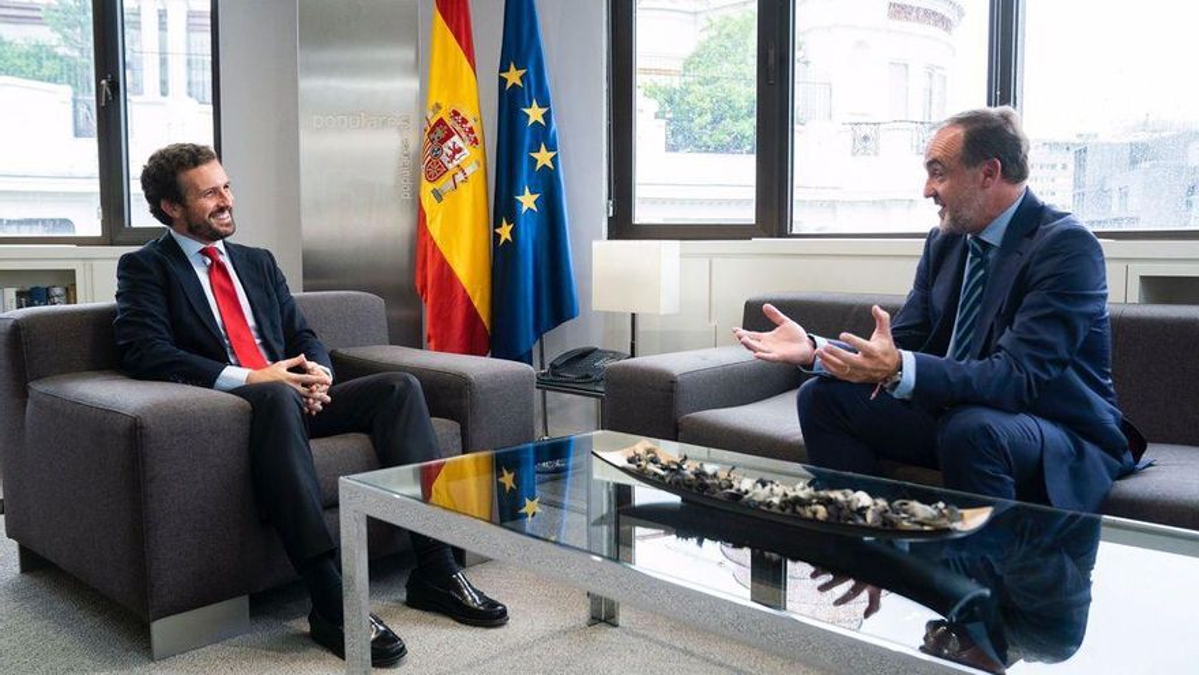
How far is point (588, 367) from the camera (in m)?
3.674
